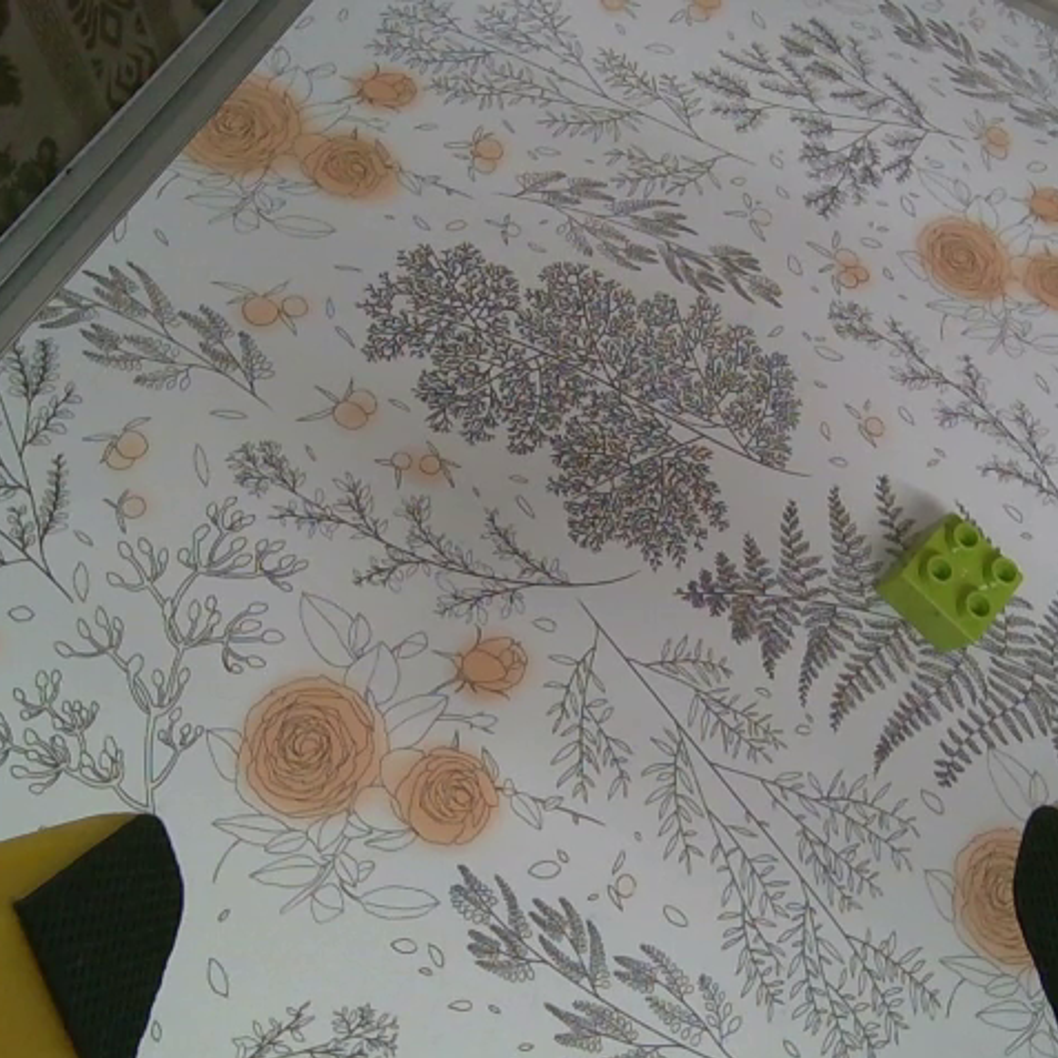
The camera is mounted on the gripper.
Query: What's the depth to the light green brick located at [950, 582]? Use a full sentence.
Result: Looking through the camera, the light green brick located at [950, 582] is about 272 mm away.
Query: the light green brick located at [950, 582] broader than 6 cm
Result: nope
